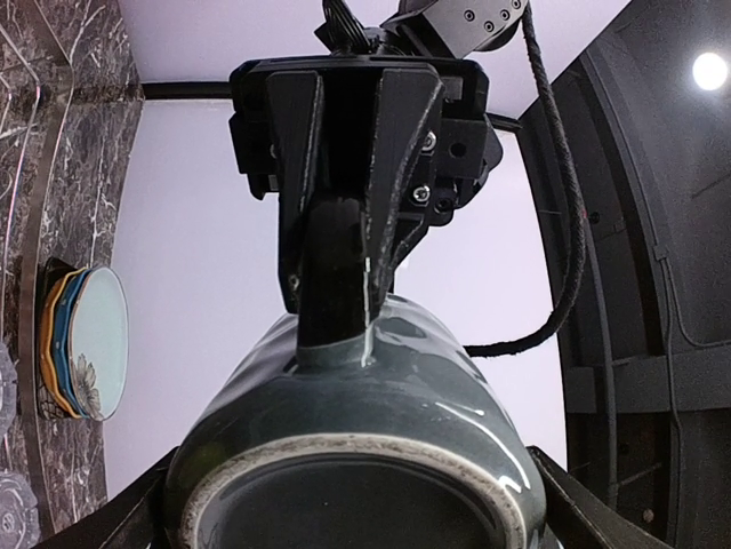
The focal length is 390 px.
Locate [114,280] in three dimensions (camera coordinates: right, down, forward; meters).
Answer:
(-0.328, 0.007, 0.467)

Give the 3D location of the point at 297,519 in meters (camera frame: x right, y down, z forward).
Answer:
(-0.012, 0.050, 0.068)

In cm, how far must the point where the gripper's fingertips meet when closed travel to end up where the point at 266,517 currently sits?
3.1

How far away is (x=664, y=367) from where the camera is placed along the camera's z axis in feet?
6.227

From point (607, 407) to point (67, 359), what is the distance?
2.877 m

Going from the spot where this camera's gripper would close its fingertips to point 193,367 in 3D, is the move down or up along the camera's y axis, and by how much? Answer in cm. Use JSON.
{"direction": "down", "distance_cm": 10.9}

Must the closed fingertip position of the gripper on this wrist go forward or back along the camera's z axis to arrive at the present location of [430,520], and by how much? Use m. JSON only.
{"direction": "back", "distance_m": 0.026}

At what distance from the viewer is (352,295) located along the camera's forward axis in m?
0.079

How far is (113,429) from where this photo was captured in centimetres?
56.0

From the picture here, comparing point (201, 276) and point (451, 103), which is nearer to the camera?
point (451, 103)

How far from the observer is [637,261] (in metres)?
2.237

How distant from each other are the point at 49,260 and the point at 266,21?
0.563m

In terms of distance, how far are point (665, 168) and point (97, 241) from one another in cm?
300.1

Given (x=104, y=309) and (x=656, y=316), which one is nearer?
(x=104, y=309)

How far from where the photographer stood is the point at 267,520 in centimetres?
6.9

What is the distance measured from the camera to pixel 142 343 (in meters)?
0.617

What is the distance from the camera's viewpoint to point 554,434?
2.472ft

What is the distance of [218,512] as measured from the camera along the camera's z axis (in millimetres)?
66

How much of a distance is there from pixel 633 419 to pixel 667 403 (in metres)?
0.422

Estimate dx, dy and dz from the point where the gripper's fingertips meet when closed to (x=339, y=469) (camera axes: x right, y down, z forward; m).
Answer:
(-0.003, -0.017, -0.029)

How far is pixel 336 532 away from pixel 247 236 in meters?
0.695

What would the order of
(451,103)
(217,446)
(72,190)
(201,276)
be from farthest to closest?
1. (201,276)
2. (72,190)
3. (451,103)
4. (217,446)

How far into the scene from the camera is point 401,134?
0.105m

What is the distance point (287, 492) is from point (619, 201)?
3.070 m

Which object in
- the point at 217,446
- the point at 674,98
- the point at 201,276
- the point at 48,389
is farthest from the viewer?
the point at 674,98

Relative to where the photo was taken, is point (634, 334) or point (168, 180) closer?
point (168, 180)

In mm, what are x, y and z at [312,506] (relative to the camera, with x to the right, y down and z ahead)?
(-8, 45, 68)
